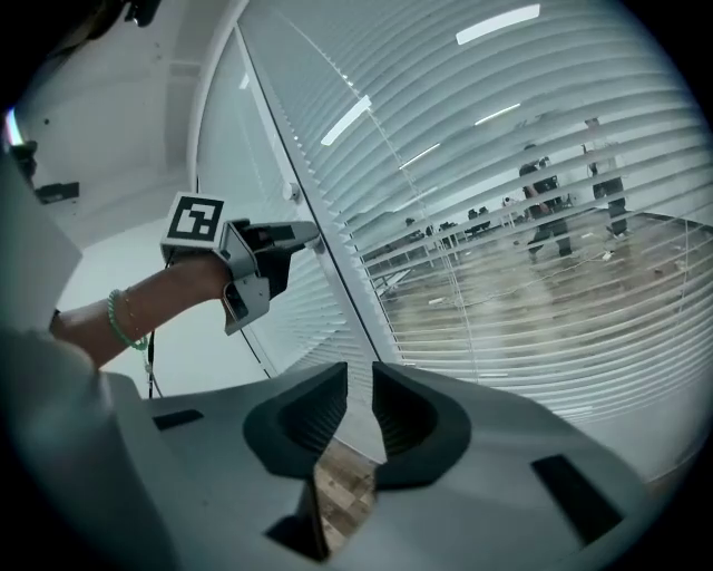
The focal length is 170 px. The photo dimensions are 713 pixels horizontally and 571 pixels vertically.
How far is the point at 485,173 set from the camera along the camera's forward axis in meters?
0.134

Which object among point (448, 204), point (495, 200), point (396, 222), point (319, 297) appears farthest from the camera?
point (319, 297)

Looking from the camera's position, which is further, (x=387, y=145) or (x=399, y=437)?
(x=387, y=145)

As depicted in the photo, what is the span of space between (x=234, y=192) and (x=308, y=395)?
2.594 ft

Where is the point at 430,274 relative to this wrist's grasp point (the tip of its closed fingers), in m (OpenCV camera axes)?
(0.107, -0.065, 0.113)

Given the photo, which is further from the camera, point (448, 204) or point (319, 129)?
point (319, 129)

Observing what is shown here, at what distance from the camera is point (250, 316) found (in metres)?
0.167

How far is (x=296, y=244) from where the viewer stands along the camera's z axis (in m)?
0.217

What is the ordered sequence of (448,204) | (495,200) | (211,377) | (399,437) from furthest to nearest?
(211,377), (448,204), (495,200), (399,437)

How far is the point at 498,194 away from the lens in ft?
0.440

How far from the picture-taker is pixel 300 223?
220 millimetres

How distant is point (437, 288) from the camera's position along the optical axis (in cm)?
21.9

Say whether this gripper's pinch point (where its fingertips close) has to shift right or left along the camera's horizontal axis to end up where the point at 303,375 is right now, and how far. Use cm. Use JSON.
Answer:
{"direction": "left", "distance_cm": 2.1}

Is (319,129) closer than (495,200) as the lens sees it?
No

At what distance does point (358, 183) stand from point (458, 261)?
0.178m

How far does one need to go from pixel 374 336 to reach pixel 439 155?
296mm

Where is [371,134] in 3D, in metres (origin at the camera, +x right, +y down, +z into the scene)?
(0.020, -0.206, 0.187)

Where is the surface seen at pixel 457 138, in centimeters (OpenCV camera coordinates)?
(10.9, -15.8, 13.3)

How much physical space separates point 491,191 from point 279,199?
0.406 metres

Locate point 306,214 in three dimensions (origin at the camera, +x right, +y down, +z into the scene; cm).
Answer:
(-9.1, -12.5, 28.6)

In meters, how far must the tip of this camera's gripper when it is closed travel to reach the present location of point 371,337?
0.211

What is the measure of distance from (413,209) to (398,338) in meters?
0.213

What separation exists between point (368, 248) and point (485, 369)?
0.264 m

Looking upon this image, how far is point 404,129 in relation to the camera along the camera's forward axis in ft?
0.527

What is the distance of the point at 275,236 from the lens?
192 millimetres

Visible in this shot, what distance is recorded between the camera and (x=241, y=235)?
0.544ft

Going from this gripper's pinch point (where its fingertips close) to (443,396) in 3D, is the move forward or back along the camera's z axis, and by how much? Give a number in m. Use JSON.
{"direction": "back", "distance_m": 0.048}
